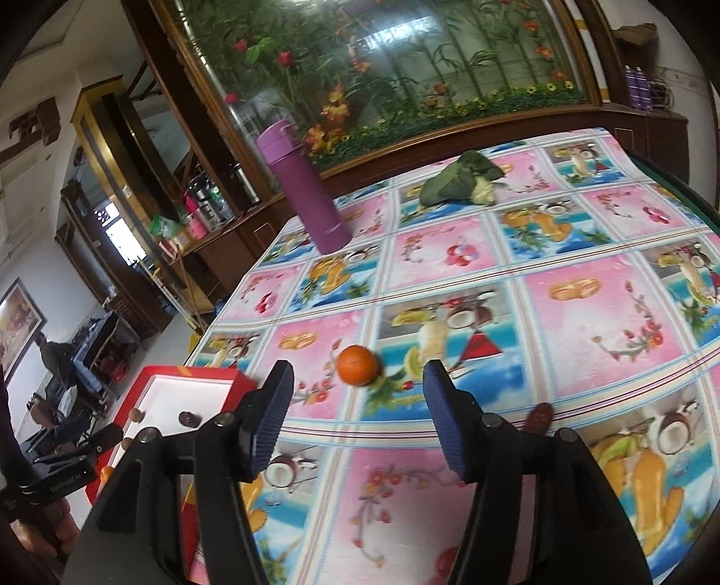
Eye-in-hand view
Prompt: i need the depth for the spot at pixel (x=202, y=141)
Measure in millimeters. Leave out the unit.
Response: 1268

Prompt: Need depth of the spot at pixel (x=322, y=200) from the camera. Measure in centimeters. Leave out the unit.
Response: 40.8

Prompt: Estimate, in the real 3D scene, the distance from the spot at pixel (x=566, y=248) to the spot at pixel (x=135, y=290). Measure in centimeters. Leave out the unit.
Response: 410.0

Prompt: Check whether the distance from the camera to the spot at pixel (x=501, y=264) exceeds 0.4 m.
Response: no

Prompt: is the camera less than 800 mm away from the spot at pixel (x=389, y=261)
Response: yes

